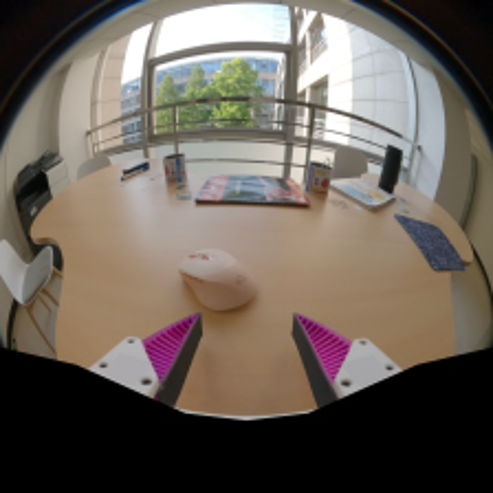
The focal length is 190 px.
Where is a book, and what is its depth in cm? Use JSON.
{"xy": [218, 188], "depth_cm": 49.9}
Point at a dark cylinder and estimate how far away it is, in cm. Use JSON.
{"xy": [390, 168], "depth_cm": 58.1}
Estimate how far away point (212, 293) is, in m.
0.22
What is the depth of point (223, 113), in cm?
150.3
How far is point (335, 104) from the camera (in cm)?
141.5
